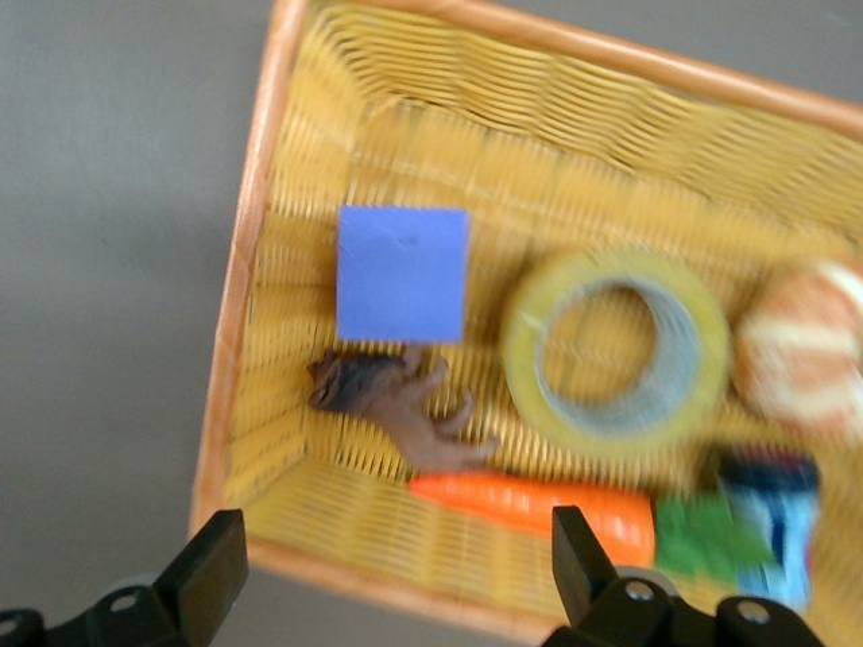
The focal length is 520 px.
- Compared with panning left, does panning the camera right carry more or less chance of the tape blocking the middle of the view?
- More.
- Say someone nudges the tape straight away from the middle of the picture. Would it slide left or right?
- Right.
